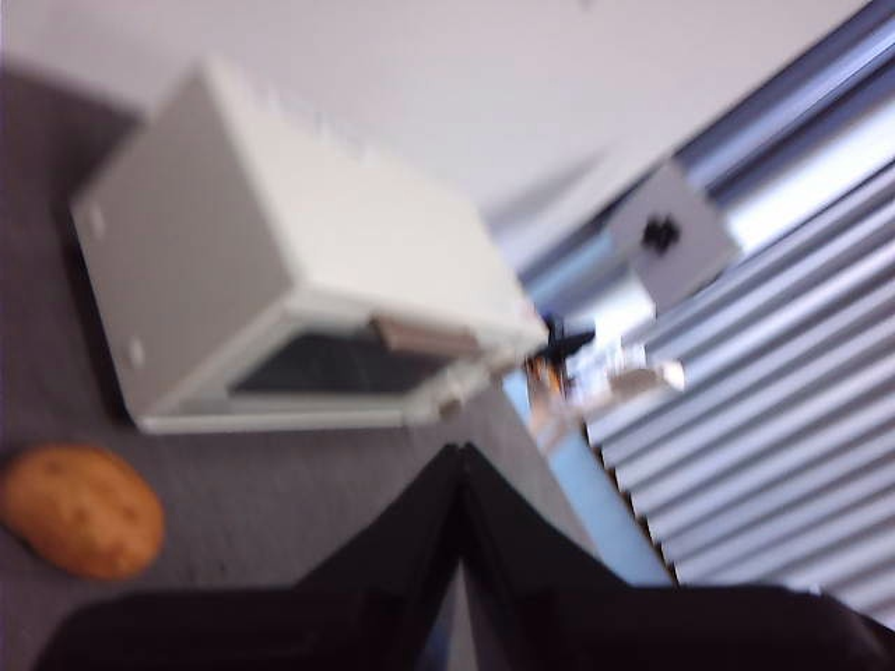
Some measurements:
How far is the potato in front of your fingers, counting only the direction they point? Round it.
19 centimeters
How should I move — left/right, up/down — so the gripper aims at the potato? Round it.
21 centimeters to the left, then 14 centimeters down
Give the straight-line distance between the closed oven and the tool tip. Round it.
27 centimeters
